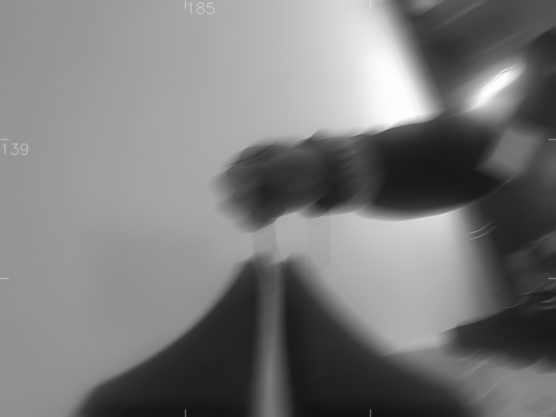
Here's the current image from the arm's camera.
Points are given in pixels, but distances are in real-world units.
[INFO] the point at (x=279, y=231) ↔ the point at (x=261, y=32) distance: 65 cm
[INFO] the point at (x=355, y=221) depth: 153 cm
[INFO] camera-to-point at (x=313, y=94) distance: 150 cm
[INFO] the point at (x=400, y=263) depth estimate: 169 cm
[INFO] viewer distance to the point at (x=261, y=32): 137 cm
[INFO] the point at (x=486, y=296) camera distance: 233 cm
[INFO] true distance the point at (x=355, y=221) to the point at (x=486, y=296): 126 cm
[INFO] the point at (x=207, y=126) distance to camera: 105 cm
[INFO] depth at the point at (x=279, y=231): 119 cm
